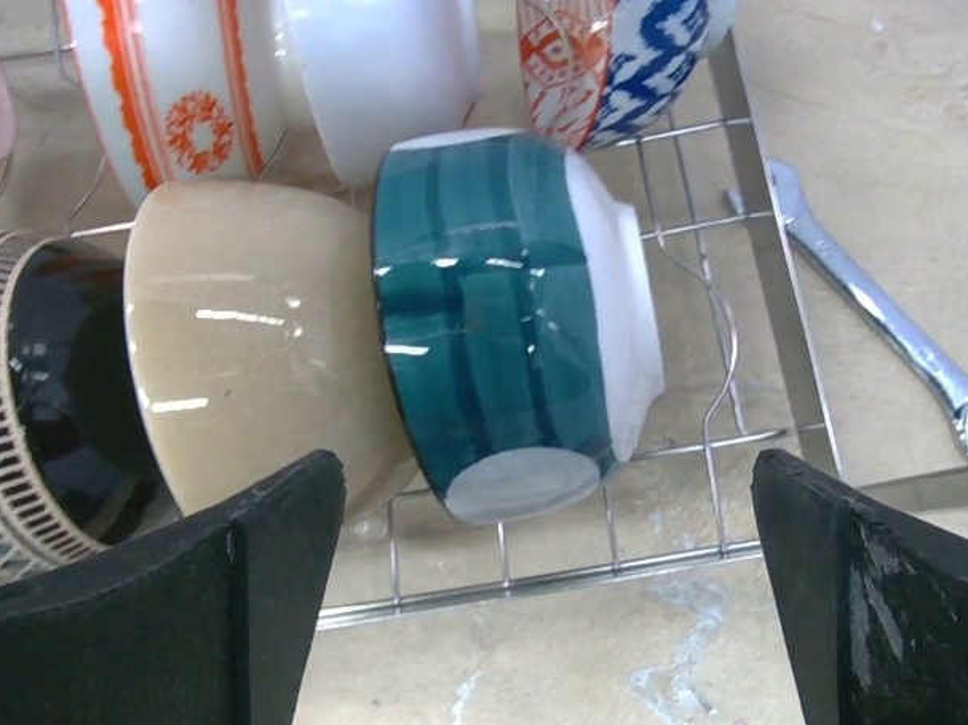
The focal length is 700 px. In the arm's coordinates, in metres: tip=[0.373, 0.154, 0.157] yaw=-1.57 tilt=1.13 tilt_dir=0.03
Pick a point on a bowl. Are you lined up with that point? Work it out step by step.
Bowl: at (521, 342)
Spot straight below the gripper: (556, 477)
Gap right in the picture: about -0.006 m
Gap up in the picture: about 0.028 m
Picture right, in the arm's axes = (cos(yaw), sin(yaw)) = (cos(-1.57), sin(-1.57)) = (0.001, -1.000)
Picture up, in the arm's axes = (-sin(yaw), cos(yaw)) = (1.000, 0.001)
Move = gap right * picture right + gap up * picture up = -0.006 * (0.001, -1.000) + 0.028 * (1.000, 0.001) = (0.028, 0.006) m
Goal = tip + move = (0.373, 0.154) + (0.028, 0.006) = (0.401, 0.160) m
Length of the move = sqrt(0.028^2 + 0.006^2) = 0.029 m
Lined up (within 0.02 m)? 0.029 >= 0.02, so no
